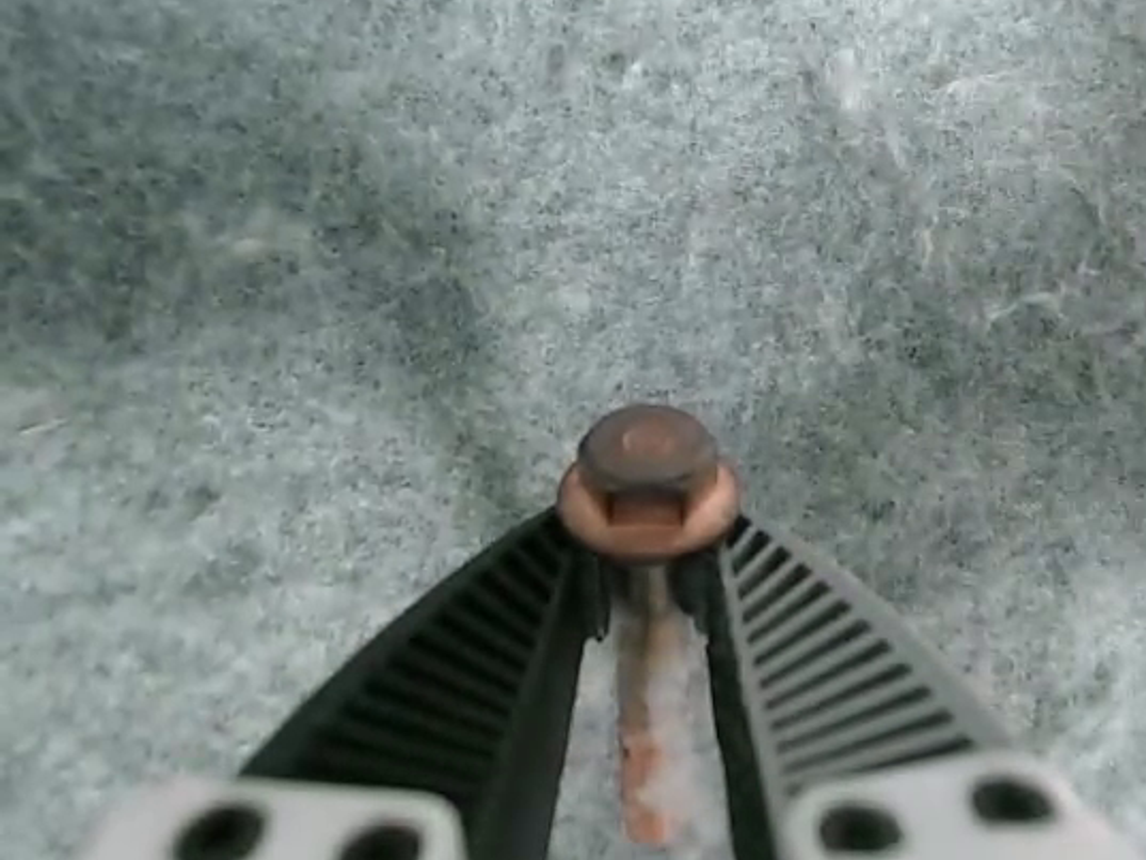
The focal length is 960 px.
Would the copper-coloured hex-head bolt located at (x=647, y=494) go between two walls 4.4 cm apart? Yes or no?

Yes

